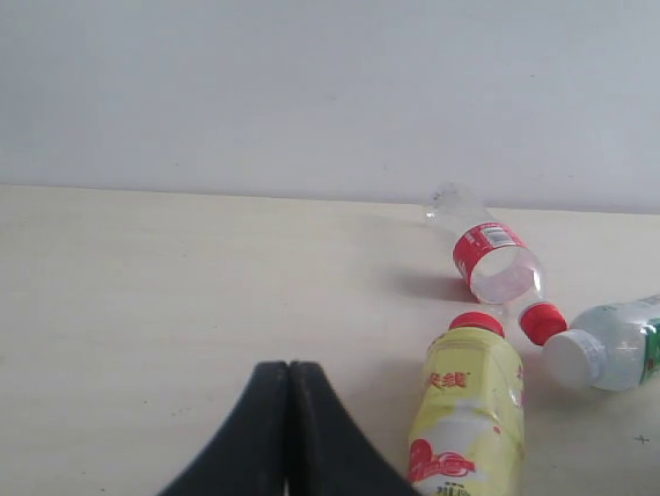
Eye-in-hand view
<question>From the wrist cam's point of view, where is the yellow bottle near (469, 429) relative to the gripper's aim, horizontally and vertically?
(a) left: 0.096 m, then down: 0.126 m
(b) left: 0.096 m, then up: 0.126 m
(c) right: 0.096 m, then down: 0.126 m
(d) right: 0.096 m, then up: 0.126 m</question>
<answer>c</answer>
<question>How far is the yellow bottle near (469, 429) beyond where the jaws currently end, along the gripper axis?
(a) 0.229 m
(b) 0.155 m</question>
<answer>b</answer>
